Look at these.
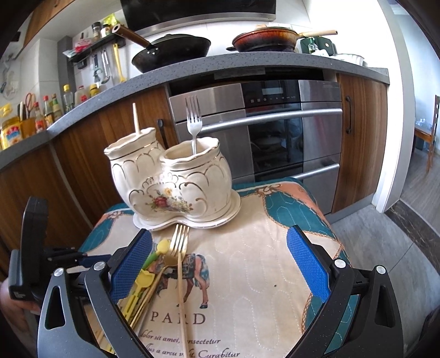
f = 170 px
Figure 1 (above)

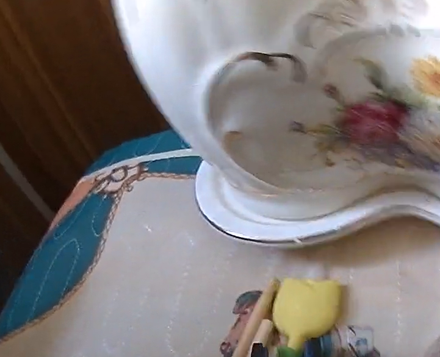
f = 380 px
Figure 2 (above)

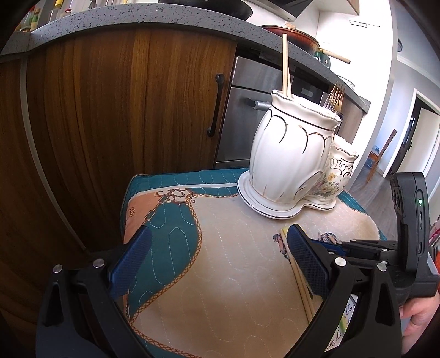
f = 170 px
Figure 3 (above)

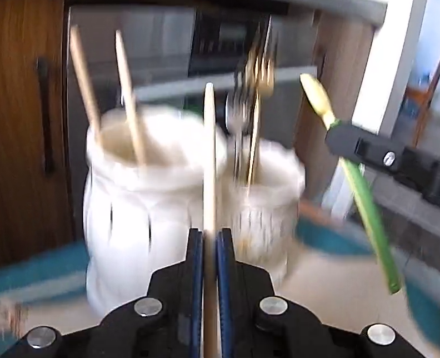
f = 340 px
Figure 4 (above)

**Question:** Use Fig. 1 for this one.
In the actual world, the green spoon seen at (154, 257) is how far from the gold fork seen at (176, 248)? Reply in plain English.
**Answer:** Just about 3.5 cm.

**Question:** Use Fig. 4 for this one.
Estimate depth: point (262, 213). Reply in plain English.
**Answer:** 23.9 cm or so.

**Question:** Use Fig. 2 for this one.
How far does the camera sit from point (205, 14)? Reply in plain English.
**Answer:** Somewhere near 8.7 cm.

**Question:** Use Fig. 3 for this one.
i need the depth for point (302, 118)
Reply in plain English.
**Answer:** 13.6 cm or so.

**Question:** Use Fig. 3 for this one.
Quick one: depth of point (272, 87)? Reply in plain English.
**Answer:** Its depth is about 38.7 cm.

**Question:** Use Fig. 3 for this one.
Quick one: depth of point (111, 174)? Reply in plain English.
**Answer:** Around 34.3 cm.

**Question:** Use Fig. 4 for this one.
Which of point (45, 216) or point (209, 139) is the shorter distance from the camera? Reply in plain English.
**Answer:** Closer: point (209, 139)

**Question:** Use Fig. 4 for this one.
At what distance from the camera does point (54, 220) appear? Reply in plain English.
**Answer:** Depth: 44.7 cm.

